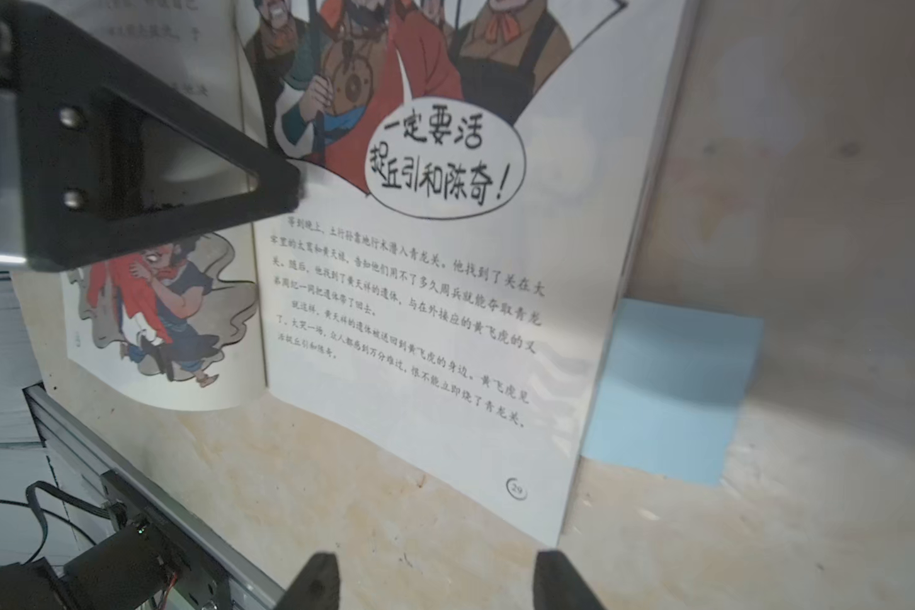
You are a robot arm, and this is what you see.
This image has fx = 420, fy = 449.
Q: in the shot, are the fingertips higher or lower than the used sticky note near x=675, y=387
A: Lower.
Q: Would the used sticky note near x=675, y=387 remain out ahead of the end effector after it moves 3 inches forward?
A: No.
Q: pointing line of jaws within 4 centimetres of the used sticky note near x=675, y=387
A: No.
